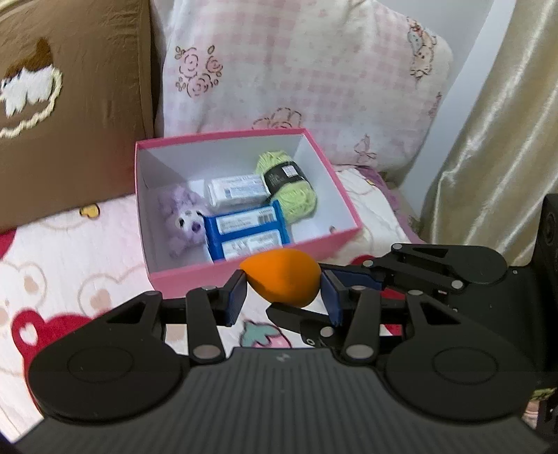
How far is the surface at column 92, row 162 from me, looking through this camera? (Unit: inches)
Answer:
11.6
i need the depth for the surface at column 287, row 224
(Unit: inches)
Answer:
17.4
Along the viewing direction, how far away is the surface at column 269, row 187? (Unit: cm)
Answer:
40.8
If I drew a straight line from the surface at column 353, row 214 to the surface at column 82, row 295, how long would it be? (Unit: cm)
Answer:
41.1
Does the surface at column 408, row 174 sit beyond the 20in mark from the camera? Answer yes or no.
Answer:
Yes.
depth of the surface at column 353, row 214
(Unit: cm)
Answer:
36.1
